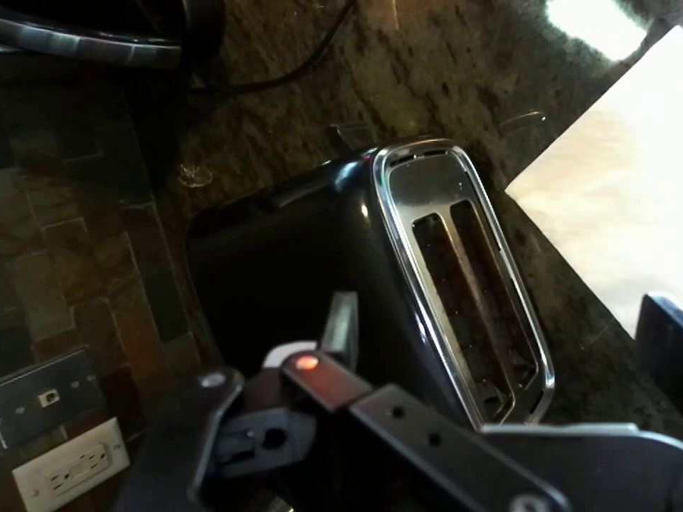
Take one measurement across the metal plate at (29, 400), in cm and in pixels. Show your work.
Real size ≈ 8.0 cm
Edge pixels: (28, 368), (52, 427)
Size in the image = √((52 − 28)² + (427 − 368)²) = 64 px
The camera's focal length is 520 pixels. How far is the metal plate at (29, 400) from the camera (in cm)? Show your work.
Distance from the camera = focal length × real size ÷ size in the image = 520 × 8.0 ÷ 64 = 65.0 cm
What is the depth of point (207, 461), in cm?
8.6
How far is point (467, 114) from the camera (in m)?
0.401
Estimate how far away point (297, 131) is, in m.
0.514
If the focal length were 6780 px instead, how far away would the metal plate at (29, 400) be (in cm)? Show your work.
Distance from the camera = focal length × real size ÷ size in the image = 6780 × 8.0 ÷ 64 = 847.5 cm
